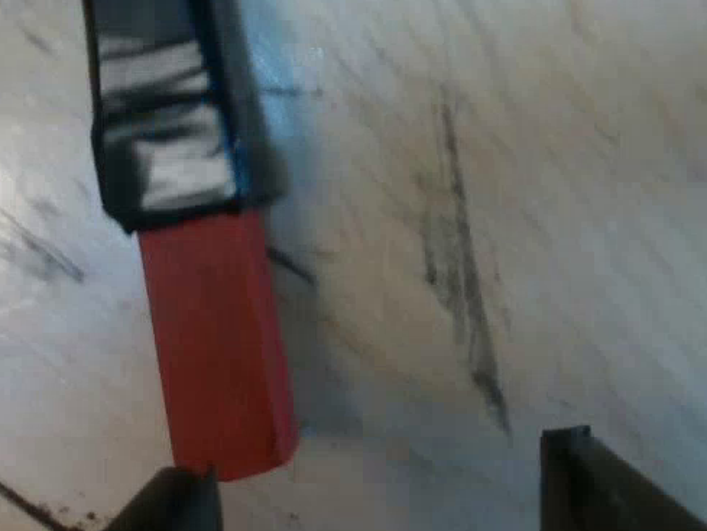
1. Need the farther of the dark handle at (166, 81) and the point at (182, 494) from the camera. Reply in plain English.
The dark handle at (166, 81) is the farther one.
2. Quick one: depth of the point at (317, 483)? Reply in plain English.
It's 0.187 metres away.
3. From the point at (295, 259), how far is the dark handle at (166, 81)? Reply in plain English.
Somewhere around 0.048 metres.
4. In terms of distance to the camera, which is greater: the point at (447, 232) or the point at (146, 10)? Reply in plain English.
The point at (447, 232) is more distant.
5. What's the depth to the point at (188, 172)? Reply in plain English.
It's roughly 0.147 metres from the lens.
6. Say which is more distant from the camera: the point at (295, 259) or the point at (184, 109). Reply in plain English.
the point at (295, 259)
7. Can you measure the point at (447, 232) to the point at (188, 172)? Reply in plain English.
Just about 0.058 metres.
